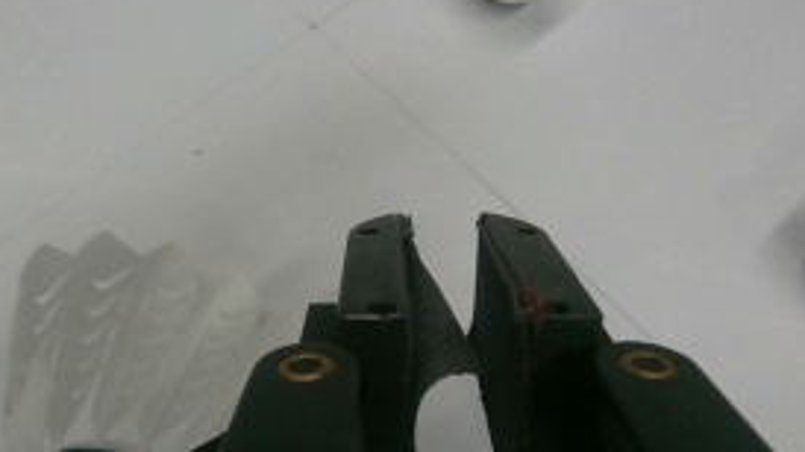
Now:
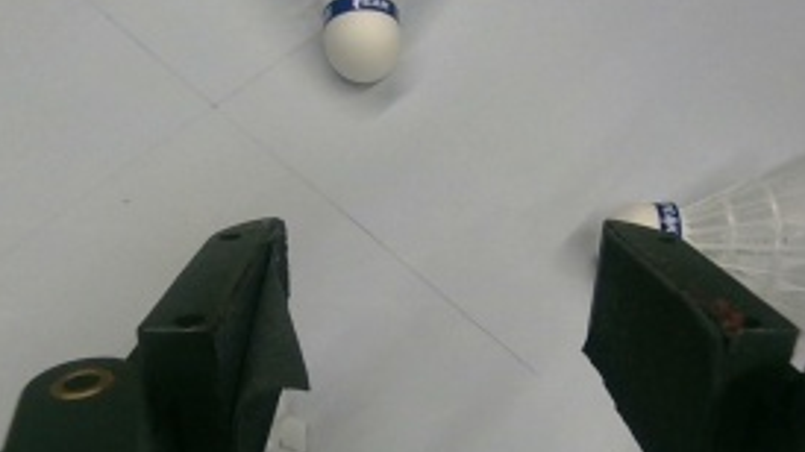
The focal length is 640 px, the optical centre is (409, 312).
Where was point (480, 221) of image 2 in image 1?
[659, 200]
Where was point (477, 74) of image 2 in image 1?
out of view
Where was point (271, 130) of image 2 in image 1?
[387, 61]
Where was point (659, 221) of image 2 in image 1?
out of view
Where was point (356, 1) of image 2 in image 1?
out of view
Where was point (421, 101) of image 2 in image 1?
[583, 30]
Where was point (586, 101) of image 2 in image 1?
[799, 40]
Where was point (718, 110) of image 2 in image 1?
out of view
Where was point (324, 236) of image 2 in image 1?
[455, 210]
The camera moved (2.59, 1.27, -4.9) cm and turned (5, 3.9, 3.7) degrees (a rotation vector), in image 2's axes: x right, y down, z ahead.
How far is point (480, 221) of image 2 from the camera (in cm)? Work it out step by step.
Same point in image 1: (659, 200)
Lens distortion: small
With the camera's turn undone = (659, 200) rotated by (-5, -3.9, -3.7) degrees = (602, 245)
Disparity in x = 602 − 480 = 122 px
Pixels from centre = 602 − 409 = 193 px
Depth = (focal length × move right − pixels from centre × move ahead) / disparity = (640 × 2.59 − 193 × (-4.9)) / 122 = (1657.6 − (-945.7)) / 122 = 2603.3 / 122 = 21.3 cm
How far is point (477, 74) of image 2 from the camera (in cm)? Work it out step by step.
Same point in image 1: out of view, so can't triangulate
Depth ≈ 23.7 cm
